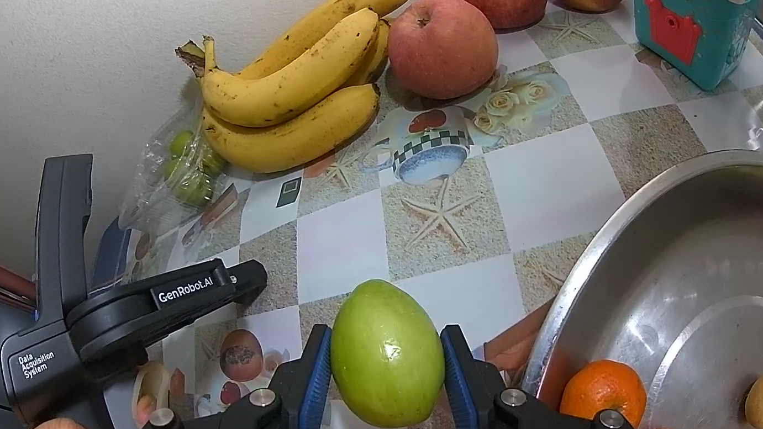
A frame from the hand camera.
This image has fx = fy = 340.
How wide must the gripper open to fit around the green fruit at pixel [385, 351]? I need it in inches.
1.4 inches.
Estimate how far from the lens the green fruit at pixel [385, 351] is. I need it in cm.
9.5 centimetres.
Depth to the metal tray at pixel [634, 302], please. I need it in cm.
11.6 centimetres.
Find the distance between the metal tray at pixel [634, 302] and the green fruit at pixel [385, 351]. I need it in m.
0.111 metres.
